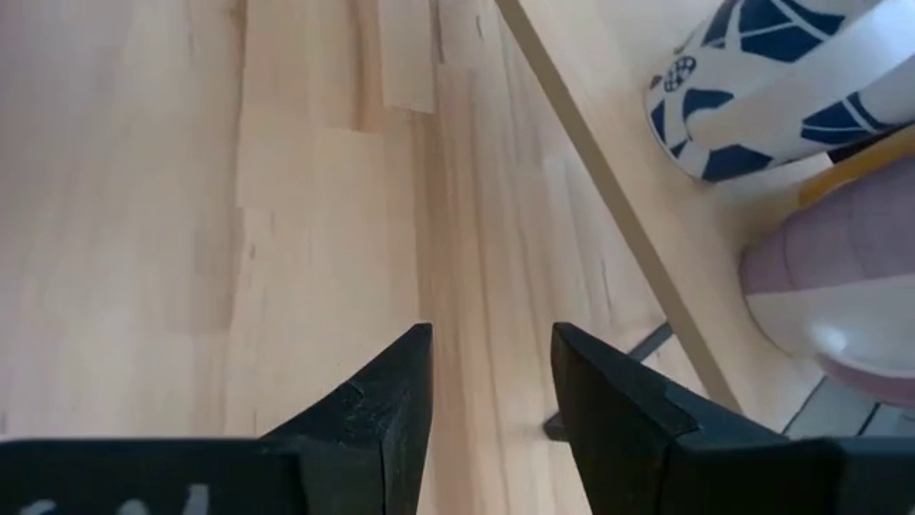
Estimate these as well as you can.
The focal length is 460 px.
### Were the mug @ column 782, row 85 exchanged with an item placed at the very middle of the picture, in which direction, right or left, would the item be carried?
right

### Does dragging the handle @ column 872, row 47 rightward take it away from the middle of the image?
yes

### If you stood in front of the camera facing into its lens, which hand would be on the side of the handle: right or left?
left

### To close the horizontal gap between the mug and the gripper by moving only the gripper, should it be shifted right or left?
right

